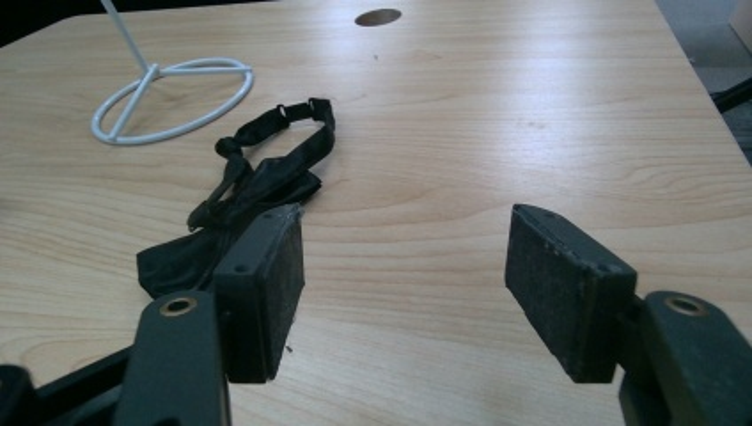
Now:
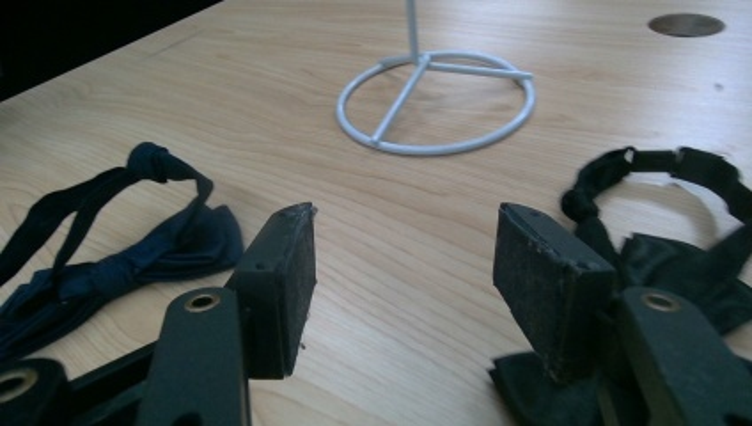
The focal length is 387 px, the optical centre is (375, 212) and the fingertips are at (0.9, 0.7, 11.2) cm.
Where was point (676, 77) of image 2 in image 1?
[354, 54]
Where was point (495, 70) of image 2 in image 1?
[225, 68]
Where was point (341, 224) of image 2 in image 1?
[71, 203]
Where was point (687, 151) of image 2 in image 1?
[313, 101]
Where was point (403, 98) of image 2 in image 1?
[134, 101]
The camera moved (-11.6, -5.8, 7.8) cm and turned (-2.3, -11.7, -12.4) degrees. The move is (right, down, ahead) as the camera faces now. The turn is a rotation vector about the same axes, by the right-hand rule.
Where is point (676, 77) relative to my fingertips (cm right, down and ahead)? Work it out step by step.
Match in image 1: (354, 54)
Lens distortion: small
With the camera's turn undone = (354, 54) rotated by (2.3, 11.7, 12.4) degrees = (471, 40)
Disparity in x = 471 - 676 = -205 px
Pixels from centre = 471 - 375 = 96 px
Depth = (focal length × move right - pixels from centre × move ahead) / disparity = (387 × (-11.6) - 96 × 7.8) / (-205) = (-4489.2 - 748.8) / (-205) = -5238 / (-205) = 25.6 cm
Right of the camera ≈ 20.2 cm
Down from the camera ≈ -9.1 cm
Offset = (right, down, depth) - fingertips = (20.2, -9.1, 25.6) - (0.9, 0.7, 11.2) = (19.3, -9.8, 14.4) cm
If I closed now, would that point be between the fingertips? no
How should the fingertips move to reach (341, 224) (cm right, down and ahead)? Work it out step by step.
Match in image 1: (71, 203)
Lens distortion: small
With the camera's turn undone = (71, 203) rotated by (2.3, 11.7, 12.4) degrees = (190, 140)
Disparity in x = 190 - 341 = -151 px
Pixels from centre = 190 - 375 = -185 px
Depth = (focal length × move right - pixels from centre × move ahead) / disparity = (387 × (-11.6) - (-185) × 7.8) / (-151) = (-4489.2 - (-1443)) / (-151) = -3046.2 / (-151) = 20.2 cm
Right of the camera = (x - centre x) × depth / focal length = (341 - 375) × 20.2 / 387 = -1.8 cm
Down from the camera = (y - centre y) × depth / focal length = (224 - 212) × 20.2 / 387 = 0.6 cm
Offset = (right, down, depth) - fingertips = (-1.8, 0.6, 20.2) - (0.9, 0.7, 11.2) = (-2.7, -0.1, 9.0) cm
If I closed now, would that point be between the fingertips? no
